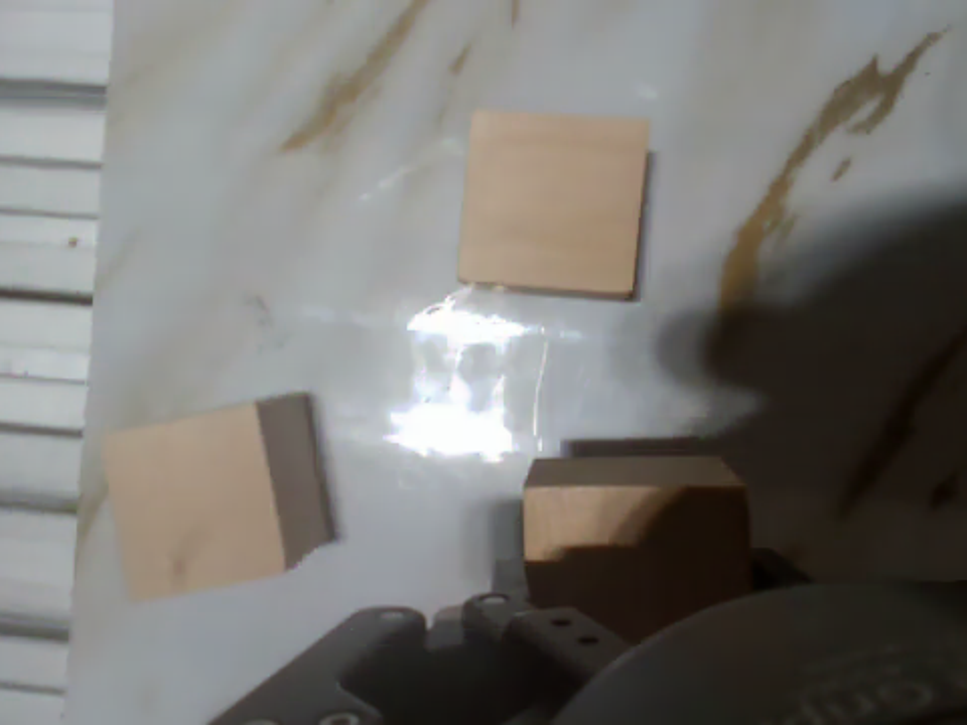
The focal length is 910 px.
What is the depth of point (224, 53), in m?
0.292
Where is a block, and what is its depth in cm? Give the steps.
Location: (555, 164)
Opposite edges: (466, 193), (641, 209)
Size in the image = √((641 − 466)² + (209 − 193)²) = 176 px
Real size ≈ 4.6 cm
Depth = focal length × real size / size in the image = 910 × 4.6 / 176 = 23.8 cm
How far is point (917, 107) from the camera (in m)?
0.278
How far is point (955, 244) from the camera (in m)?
0.277
